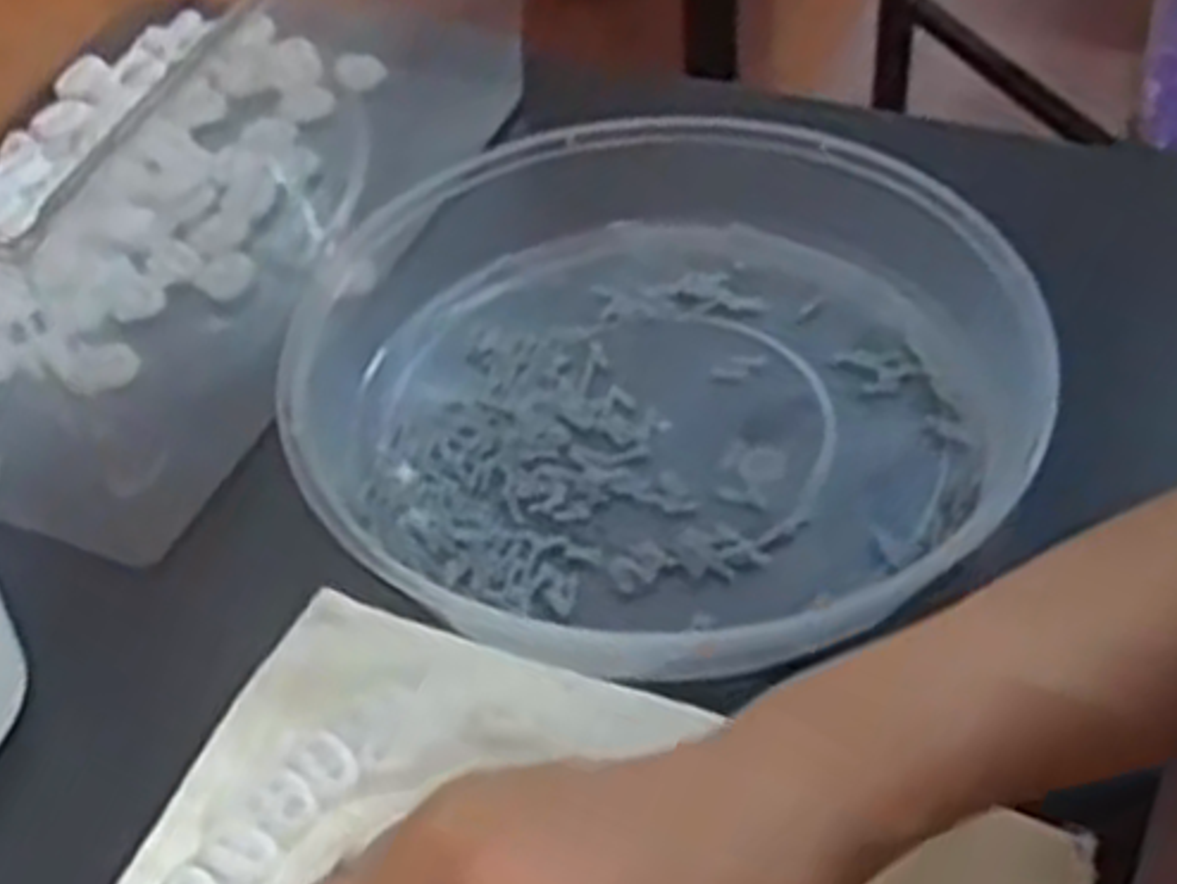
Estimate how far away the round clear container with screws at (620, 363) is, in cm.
54.6
